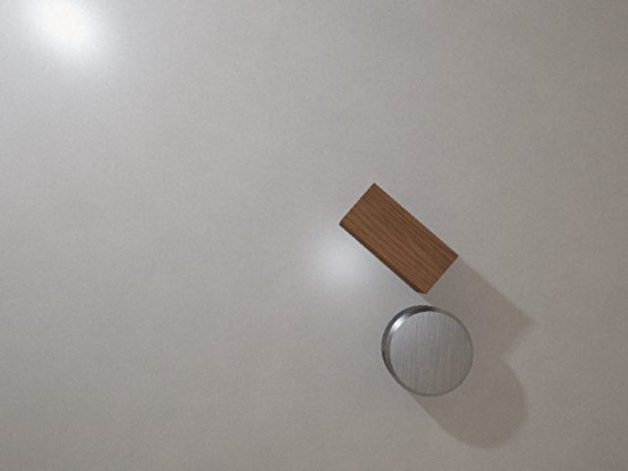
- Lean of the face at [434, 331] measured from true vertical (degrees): 90 deg
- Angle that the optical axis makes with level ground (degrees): 86 deg
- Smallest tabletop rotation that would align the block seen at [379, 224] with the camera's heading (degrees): 48 deg
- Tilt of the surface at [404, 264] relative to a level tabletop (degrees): 0 deg
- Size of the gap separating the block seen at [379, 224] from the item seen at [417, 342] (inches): 0.5 in
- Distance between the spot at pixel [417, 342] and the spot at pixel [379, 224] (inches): 4.7 in
